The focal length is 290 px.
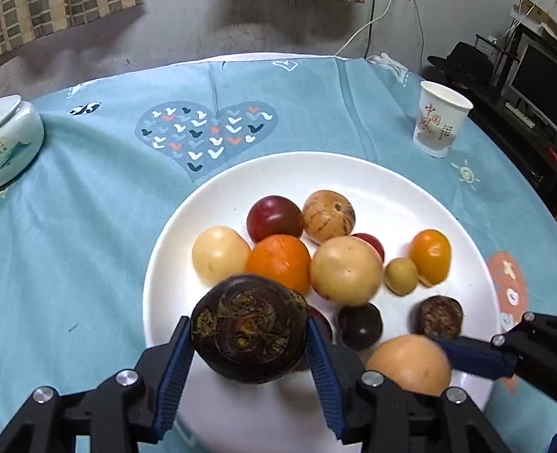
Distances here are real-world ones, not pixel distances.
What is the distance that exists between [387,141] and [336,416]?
1.102 ft

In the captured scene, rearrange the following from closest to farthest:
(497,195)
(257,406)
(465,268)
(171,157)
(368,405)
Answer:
(368,405)
(257,406)
(465,268)
(171,157)
(497,195)

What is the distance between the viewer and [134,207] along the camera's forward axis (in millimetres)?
236

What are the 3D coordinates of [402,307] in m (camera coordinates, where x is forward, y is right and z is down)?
(0.201, 0.094, 0.058)

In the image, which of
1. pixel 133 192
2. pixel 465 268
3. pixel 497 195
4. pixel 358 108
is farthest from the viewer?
pixel 358 108

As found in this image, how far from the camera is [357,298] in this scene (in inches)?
6.40

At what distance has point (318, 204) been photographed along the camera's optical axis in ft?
0.69

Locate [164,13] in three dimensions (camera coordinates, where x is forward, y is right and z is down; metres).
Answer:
(0.673, -0.323, -0.660)

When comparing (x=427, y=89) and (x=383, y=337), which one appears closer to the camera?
(x=383, y=337)

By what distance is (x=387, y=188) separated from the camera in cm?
25.2

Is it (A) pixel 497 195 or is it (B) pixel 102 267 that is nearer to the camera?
(B) pixel 102 267

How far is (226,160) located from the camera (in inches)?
11.37

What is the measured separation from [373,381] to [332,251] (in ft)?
0.32

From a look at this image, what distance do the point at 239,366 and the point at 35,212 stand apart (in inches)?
10.68

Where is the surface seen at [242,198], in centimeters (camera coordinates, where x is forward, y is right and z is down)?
(23.0, -2.8, -2.2)

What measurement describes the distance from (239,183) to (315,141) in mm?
128

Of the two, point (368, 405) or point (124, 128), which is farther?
point (124, 128)

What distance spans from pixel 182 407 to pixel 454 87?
1301 millimetres

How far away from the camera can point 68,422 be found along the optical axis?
52 millimetres

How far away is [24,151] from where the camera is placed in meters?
0.25

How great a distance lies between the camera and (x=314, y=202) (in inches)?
8.26

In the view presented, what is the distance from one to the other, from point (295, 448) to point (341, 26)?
113.5cm

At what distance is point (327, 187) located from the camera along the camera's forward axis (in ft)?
0.84
